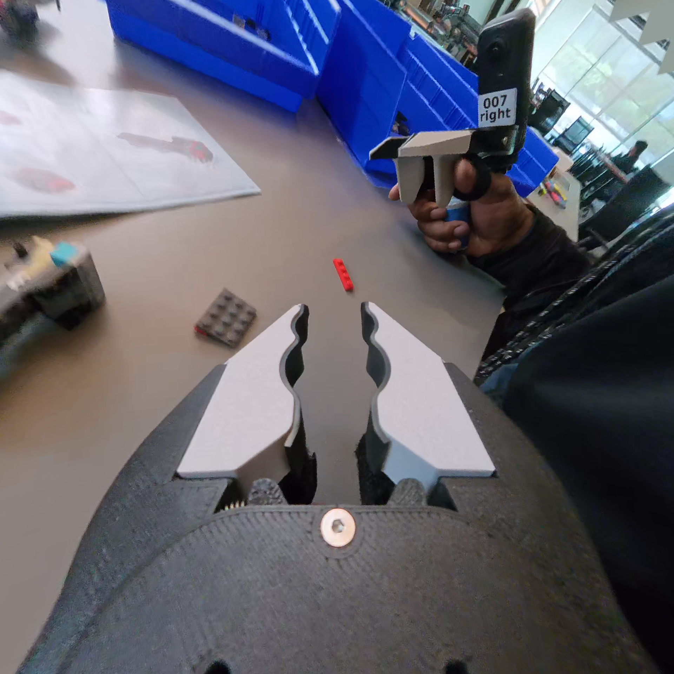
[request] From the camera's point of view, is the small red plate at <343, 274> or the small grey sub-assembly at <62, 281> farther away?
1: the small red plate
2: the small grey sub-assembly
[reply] 1
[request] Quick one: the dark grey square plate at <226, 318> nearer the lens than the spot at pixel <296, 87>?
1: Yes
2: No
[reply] 1
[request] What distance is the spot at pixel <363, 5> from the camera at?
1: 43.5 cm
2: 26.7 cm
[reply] 1
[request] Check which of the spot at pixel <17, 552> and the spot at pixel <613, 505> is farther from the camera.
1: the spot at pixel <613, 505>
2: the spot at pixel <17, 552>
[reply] 1
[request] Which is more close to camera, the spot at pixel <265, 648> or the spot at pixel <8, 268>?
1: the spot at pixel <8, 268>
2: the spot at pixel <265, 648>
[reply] 2
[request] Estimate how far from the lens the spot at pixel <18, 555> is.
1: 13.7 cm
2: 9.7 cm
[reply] 2
